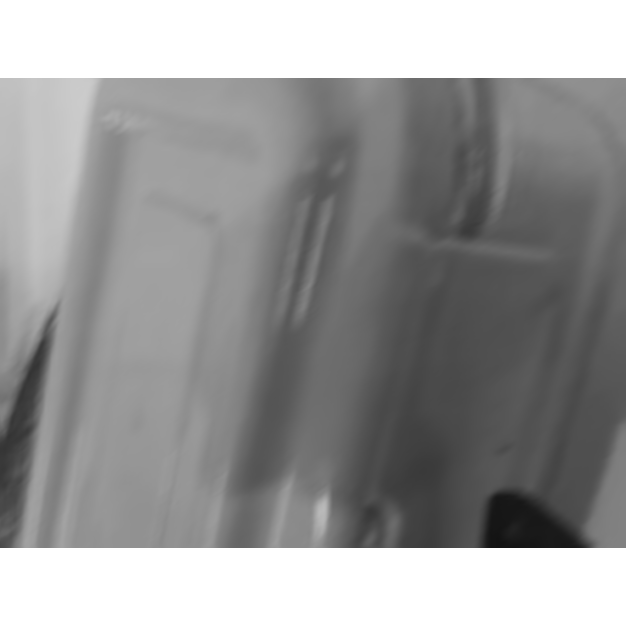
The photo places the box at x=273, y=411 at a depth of 13.2 cm.
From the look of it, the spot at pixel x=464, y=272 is 12.2 cm from the camera.
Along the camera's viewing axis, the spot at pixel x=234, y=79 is 13.9 cm out.
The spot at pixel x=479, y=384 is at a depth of 13.2 cm.
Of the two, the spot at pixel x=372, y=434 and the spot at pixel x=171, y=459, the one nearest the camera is the spot at pixel x=372, y=434.
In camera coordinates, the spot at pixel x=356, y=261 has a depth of 12.2 cm.
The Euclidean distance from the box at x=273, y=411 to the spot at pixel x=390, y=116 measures 4.1 cm.
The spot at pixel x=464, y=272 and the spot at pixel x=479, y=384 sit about 1.7 cm from each other.
